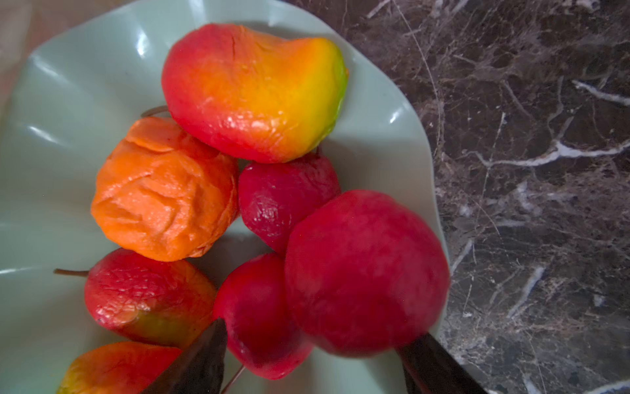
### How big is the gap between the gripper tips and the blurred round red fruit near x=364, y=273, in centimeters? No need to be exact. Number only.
4

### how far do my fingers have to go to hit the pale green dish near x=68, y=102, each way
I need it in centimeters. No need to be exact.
13 left, 8 up, 6 forward

